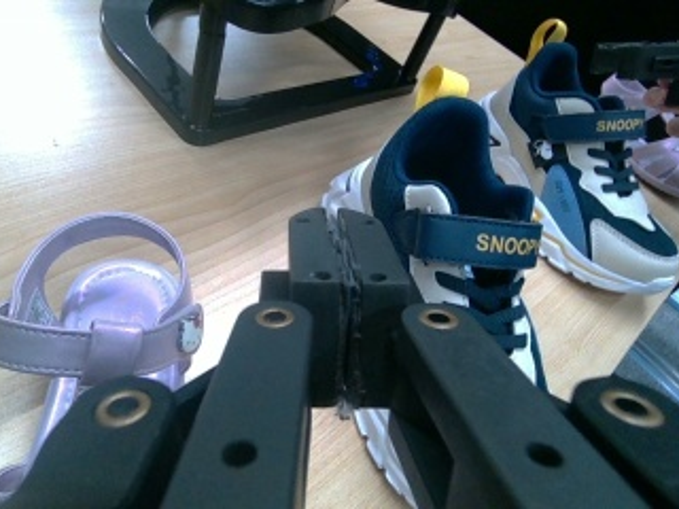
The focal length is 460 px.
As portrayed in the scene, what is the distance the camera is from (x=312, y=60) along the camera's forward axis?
44.9 cm

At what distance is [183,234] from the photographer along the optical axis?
25.9 centimetres

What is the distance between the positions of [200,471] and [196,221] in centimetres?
23.6

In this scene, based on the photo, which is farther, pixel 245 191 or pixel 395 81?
pixel 395 81

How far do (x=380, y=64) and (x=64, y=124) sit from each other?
0.997 feet

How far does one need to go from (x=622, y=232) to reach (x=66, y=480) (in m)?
0.372

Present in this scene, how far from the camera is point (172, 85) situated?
0.323 metres

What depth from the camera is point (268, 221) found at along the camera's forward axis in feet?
0.950

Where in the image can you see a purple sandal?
[107, 323]

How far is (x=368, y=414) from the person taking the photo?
8.57 inches

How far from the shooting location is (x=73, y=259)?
22.3cm

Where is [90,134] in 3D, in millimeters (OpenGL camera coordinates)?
(-160, 77, -282)

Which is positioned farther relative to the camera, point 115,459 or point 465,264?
point 465,264

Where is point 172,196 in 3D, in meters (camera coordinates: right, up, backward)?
(-0.102, 0.036, -0.274)

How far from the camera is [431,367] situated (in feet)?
0.217

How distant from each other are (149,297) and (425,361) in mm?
146

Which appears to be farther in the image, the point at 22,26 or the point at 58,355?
the point at 22,26

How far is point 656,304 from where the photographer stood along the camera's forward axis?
1.257ft
